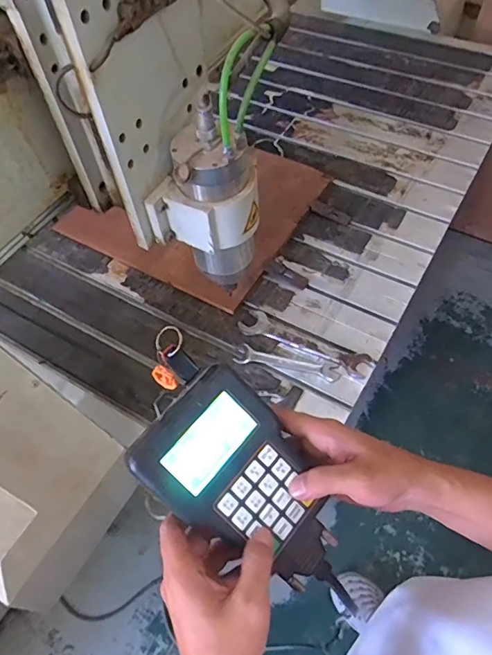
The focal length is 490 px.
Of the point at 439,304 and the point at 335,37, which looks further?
the point at 439,304

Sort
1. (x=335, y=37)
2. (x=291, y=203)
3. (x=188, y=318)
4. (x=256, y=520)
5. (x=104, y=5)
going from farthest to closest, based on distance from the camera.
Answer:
1. (x=335, y=37)
2. (x=291, y=203)
3. (x=188, y=318)
4. (x=104, y=5)
5. (x=256, y=520)

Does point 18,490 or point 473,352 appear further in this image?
point 473,352

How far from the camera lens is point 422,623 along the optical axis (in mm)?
387

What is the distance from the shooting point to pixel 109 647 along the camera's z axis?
4.282 feet

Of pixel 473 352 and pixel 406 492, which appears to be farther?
pixel 473 352

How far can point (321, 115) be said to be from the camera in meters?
1.29

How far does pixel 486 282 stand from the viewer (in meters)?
1.84

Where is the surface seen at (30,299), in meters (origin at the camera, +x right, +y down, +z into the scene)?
(-0.449, -0.059, 1.013)

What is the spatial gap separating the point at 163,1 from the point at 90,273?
61.6 centimetres

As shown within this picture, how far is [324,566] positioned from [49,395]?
47.6cm

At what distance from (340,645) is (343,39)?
1.75 metres

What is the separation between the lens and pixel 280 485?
15.08 inches

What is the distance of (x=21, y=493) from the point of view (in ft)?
2.24

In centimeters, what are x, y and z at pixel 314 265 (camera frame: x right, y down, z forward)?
(14.2, -12.9, 100.9)

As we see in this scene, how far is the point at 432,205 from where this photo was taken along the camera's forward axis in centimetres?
112.0

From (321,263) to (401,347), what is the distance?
842 mm

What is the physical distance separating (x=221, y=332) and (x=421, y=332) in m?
1.07

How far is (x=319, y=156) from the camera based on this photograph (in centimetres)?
120.6

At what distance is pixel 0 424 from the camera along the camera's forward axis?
2.197ft

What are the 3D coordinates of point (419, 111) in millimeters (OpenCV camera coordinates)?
(448, -557, 1251)

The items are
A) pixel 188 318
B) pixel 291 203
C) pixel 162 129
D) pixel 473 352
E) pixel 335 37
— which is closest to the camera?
pixel 162 129

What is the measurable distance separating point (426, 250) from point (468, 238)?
1.07 meters
